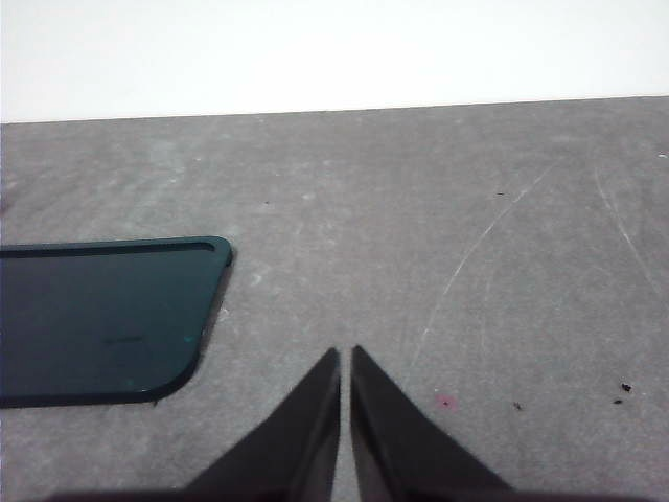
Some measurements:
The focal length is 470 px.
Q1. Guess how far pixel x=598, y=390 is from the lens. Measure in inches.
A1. 10.1 inches

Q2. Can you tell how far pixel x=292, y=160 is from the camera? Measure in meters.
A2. 0.550 meters

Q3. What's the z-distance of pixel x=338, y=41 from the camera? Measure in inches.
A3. 25.3 inches

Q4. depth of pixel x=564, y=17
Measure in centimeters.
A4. 62.2 centimeters

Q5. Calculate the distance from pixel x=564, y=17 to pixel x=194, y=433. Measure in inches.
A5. 26.1 inches

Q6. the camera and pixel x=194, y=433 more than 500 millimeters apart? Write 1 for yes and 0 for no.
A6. 0

